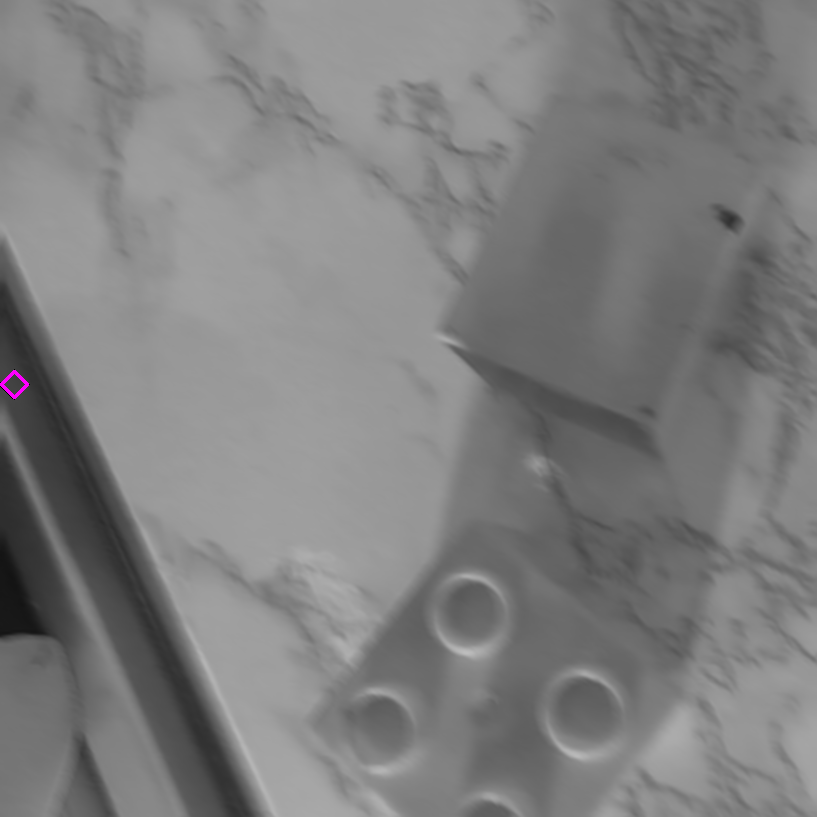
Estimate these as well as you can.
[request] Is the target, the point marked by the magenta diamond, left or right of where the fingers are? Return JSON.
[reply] {"value": "left"}
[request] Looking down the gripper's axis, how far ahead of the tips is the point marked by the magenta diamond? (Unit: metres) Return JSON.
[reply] {"value_m": 0.082}
